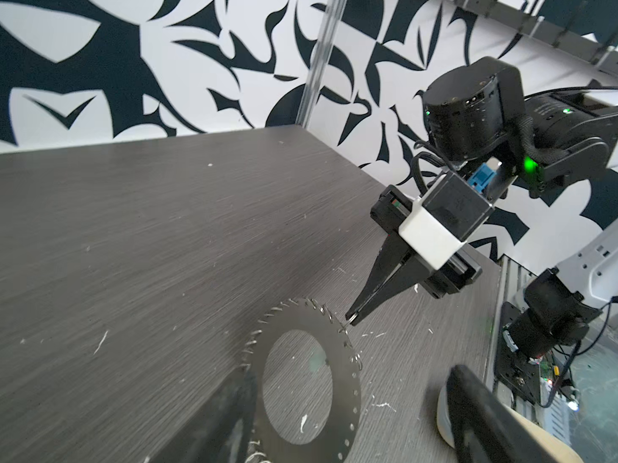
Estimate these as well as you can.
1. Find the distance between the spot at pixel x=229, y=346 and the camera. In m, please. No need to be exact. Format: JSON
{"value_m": 0.34}
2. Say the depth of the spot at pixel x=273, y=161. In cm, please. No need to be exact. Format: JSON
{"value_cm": 69}
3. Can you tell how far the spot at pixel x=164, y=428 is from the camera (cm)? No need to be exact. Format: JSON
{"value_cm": 28}
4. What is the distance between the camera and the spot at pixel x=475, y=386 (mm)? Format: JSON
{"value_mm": 76}
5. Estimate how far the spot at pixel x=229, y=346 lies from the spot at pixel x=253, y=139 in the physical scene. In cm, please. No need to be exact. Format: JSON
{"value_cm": 53}
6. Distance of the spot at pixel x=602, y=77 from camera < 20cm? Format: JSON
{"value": false}
